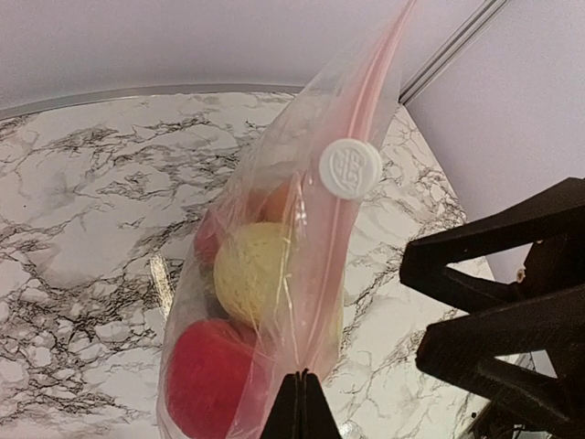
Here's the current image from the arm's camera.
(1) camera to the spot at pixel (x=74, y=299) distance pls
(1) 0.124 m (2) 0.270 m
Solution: 2
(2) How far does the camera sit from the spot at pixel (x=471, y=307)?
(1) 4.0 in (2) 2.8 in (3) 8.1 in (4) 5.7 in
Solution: 1
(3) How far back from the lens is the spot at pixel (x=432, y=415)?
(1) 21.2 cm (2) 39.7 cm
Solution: 2
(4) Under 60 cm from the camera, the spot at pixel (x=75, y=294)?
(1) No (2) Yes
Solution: 2
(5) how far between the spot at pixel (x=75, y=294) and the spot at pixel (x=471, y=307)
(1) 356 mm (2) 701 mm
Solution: 1
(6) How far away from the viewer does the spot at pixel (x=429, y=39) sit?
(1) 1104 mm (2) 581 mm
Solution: 2
